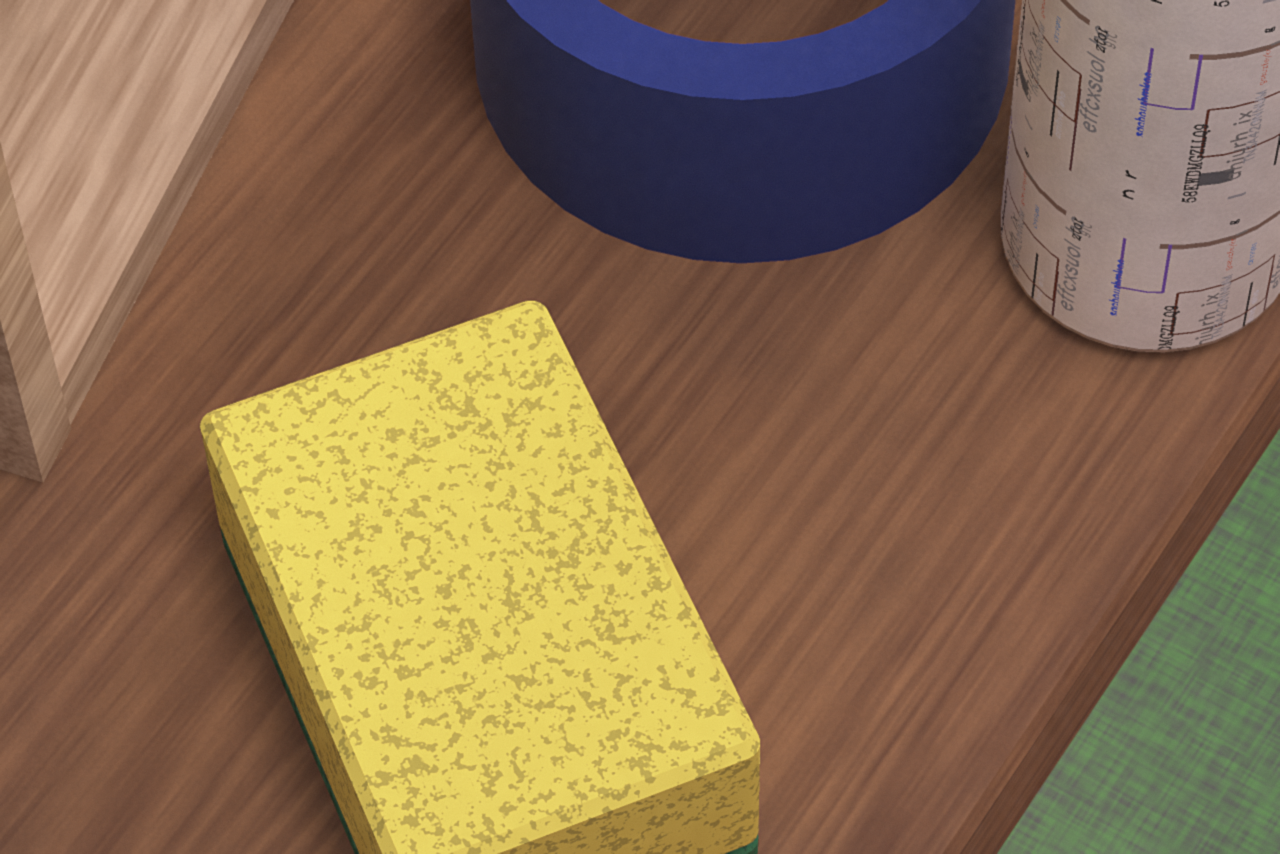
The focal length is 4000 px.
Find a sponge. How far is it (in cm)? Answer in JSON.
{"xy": [479, 607], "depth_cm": 63.8}
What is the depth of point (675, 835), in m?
0.636
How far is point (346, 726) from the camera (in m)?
0.627
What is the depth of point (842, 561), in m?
0.688
